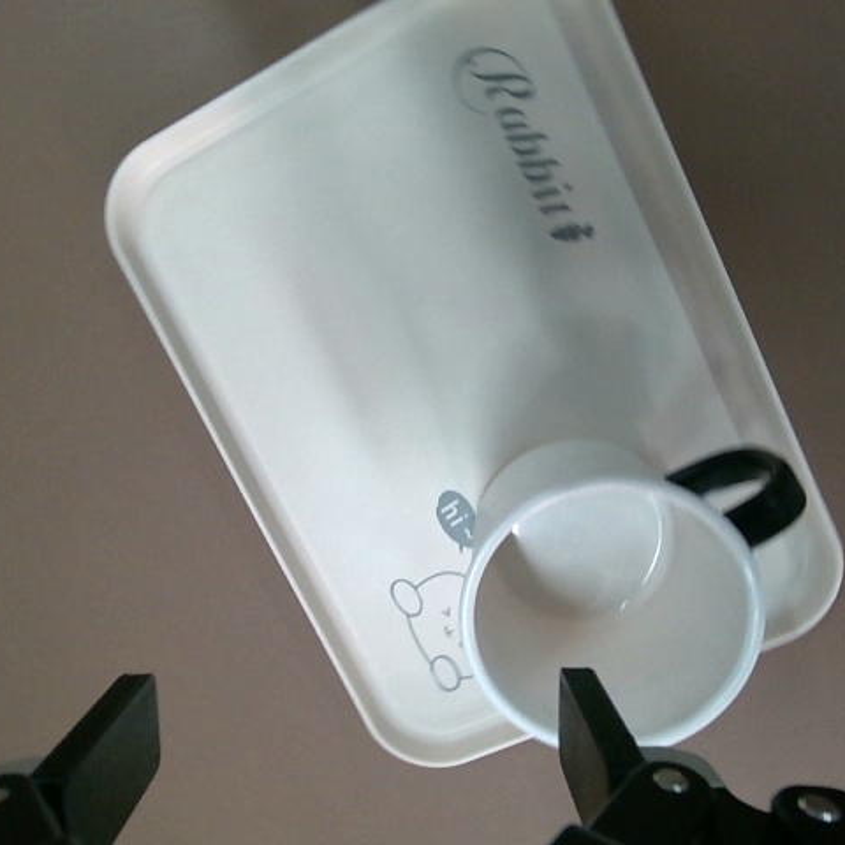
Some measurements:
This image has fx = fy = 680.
Prompt: Would choosing the cup at (608, 567) be an error if the request was for whichever of the cup at (608, 567) and the black loop handle at (777, 506) is further right in the image?
Response: Yes.

Prompt: After rotating the picture half a turn, is the cup at (608, 567) on the right or left of the black loop handle at (777, 506)?
Response: Right.

